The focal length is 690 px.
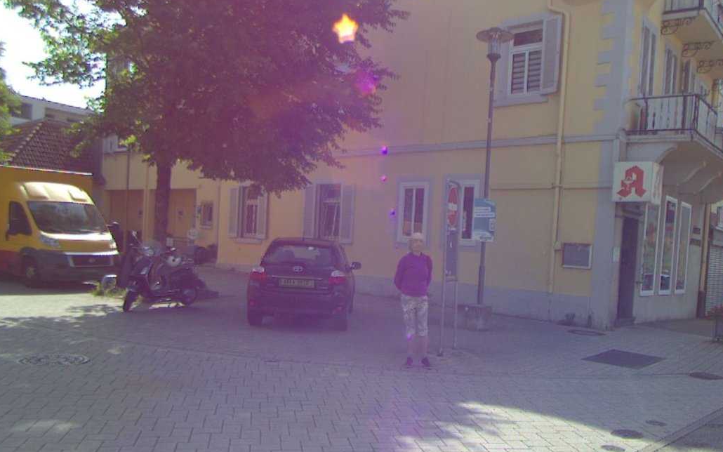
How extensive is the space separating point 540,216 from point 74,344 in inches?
409

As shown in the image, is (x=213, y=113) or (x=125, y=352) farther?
(x=213, y=113)

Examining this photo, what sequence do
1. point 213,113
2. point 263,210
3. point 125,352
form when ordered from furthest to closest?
point 263,210 → point 213,113 → point 125,352

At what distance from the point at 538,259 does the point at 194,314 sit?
25.4 feet

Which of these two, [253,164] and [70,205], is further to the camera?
[70,205]

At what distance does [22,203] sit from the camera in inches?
660

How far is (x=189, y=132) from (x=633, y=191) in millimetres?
9006

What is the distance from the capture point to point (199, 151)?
45.3 ft

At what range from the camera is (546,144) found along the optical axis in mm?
15757

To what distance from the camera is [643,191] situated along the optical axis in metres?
13.9

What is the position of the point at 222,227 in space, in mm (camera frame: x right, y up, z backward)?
(-4799, -75, -24400)

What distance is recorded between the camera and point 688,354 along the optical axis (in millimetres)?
11308

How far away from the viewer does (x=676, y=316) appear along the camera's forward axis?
17.7 m

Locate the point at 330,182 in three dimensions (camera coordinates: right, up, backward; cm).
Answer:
(-101, 140, -2393)

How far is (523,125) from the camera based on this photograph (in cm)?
1616

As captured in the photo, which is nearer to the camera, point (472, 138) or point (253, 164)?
point (253, 164)

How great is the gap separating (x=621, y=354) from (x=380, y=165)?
9739mm

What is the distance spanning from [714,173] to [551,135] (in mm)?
7302

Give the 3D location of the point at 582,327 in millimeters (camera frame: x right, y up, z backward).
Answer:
(4562, -1998, -13858)

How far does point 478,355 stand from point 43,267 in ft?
35.6

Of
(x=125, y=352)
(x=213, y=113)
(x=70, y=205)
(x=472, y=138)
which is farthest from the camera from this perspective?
(x=70, y=205)

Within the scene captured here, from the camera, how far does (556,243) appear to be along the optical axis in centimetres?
1537

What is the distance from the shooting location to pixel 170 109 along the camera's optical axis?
1436 cm
